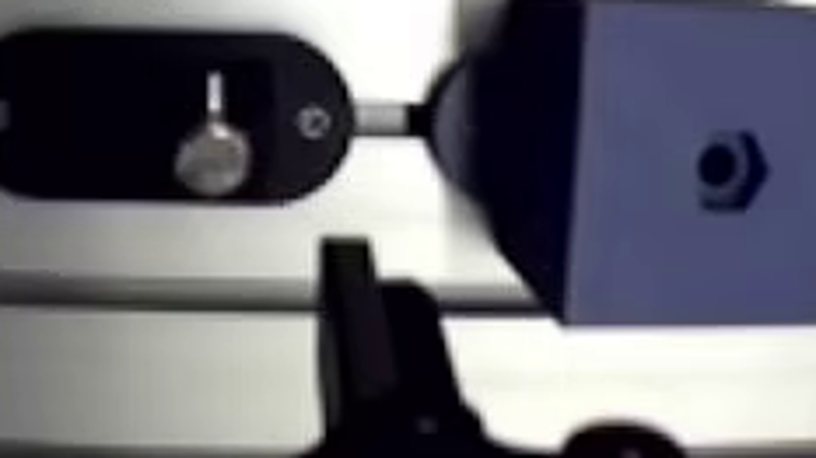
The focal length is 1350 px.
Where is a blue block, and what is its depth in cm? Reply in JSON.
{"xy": [670, 110], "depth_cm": 28.9}
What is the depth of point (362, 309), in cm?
14.7
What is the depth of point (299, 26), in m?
0.357
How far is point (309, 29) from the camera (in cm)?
35.7
